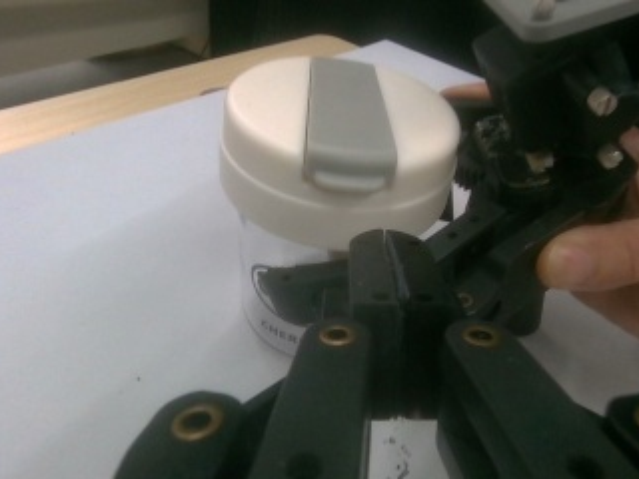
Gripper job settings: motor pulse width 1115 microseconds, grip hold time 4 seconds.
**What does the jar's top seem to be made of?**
It seems to be made of plastic.

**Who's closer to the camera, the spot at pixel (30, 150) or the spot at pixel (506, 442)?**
The spot at pixel (506, 442) is nearer the lens.

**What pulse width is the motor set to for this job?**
1115 microseconds

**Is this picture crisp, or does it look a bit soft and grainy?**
It looks a bit soft and grainy, with fairly dim lighting.

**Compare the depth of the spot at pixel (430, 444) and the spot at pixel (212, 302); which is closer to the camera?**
The spot at pixel (430, 444) is nearer the lens.

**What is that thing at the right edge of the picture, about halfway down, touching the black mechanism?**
It's part of a person's hand, with a fingertip showing.

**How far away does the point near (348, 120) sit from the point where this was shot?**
Depth: 130 millimeters.

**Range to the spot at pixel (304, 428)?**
Estimated at 52 millimeters.

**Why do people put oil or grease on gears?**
It reduces friction and wear so the gears turn smoothly and last longer.

